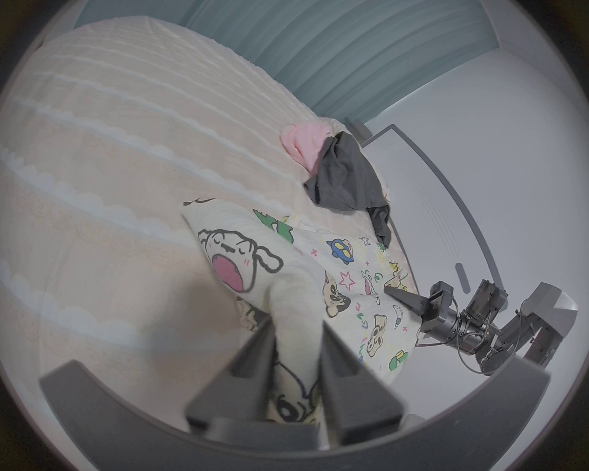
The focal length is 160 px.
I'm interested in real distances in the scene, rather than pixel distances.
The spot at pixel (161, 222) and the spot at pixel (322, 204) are 25.5 cm apart.
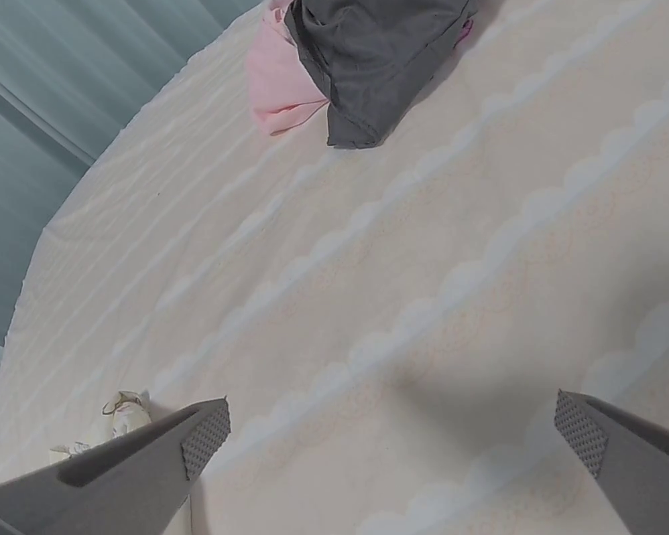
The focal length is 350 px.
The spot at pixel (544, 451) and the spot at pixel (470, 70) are 24.6 cm apart.
